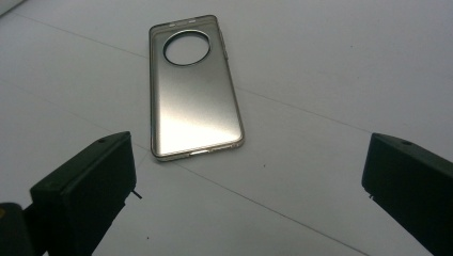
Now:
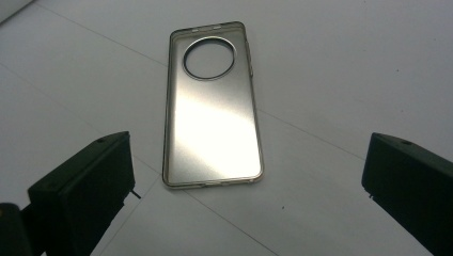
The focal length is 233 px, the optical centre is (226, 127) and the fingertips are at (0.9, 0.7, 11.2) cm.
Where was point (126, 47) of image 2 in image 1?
[108, 44]
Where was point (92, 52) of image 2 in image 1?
[74, 51]
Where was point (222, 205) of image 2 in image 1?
[209, 170]
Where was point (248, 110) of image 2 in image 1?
[226, 88]
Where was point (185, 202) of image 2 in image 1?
[174, 171]
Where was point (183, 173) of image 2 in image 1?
[170, 145]
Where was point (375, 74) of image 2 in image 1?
[333, 50]
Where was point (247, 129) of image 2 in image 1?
[226, 103]
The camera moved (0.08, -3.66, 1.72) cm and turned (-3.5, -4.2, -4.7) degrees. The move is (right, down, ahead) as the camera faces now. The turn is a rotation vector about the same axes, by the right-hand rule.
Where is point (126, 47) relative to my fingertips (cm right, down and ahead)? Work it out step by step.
Match in image 1: (108, 44)
Lens distortion: small
Without the rotation = (108, 44) rotated by (3.5, 4.2, 4.7) degrees = (134, 22)
Parallax in y = 22 - 47 = -25 px
Pixels from centre = 22 - 127 = -105 px
Depth = (focal length * move down - pixels from centre * move ahead) / parallax = (233 * (-3.66) - (-105) * 1.72) / (-25) = (-852.78 - (-180.6)) / (-25) = -672.18 / (-25) = 26.9 cm
Right of the camera ≈ -11.6 cm
Down from the camera ≈ -9.4 cm
From the fingertips = (right, down, depth) - fingertips = (-11.6, -9.4, 26.9) - (0.9, 0.7, 11.2) = (-12.5, -10.1, 15.7) cm
If I closed now, would that point be between the fingertips? no
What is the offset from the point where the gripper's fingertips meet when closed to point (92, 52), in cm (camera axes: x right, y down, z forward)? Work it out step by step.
Match in image 1: (74, 51)
Lens distortion: small
Without the rotation = (74, 51) rotated by (3.5, 4.2, 4.7) degrees = (101, 27)
Parallax in y = 27 - 52 = -25 px
Pixels from centre = 27 - 127 = -100 px
Depth = (focal length * move down - pixels from centre * move ahead) / parallax = (233 * (-3.66) - (-100) * 1.72) / (-25) = (-852.78 - (-172)) / (-25) = -680.78 / (-25) = 27.2 cm
Right of the camera ≈ -15.8 cm
Down from the camera ≈ -8.9 cm
From the fingertips = (right, down, depth) - fingertips = (-15.8, -8.9, 27.2) - (0.9, 0.7, 11.2) = (-16.7, -9.6, 16.0) cm
If I closed now, would that point be between the fingertips? no
